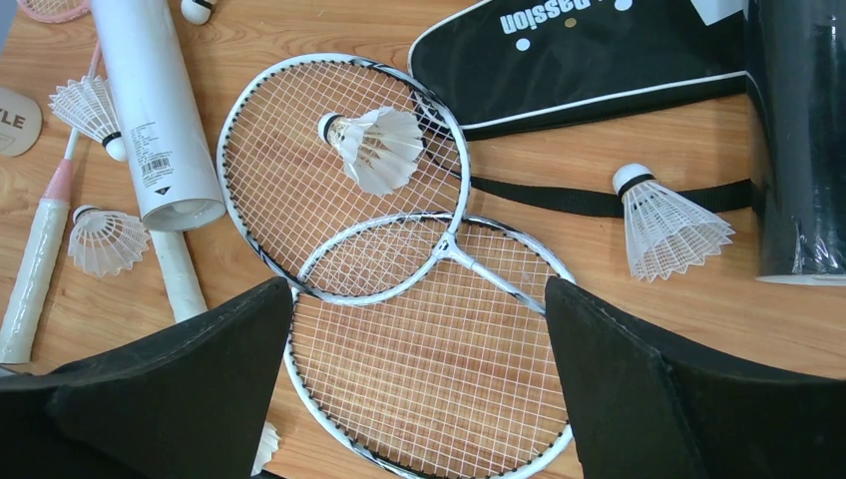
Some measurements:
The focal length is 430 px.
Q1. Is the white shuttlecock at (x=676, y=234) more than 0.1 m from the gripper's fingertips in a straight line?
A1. yes

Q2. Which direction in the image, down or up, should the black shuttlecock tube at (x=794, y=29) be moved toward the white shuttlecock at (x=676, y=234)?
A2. down

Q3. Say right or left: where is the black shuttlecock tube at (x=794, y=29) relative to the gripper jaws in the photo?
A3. right

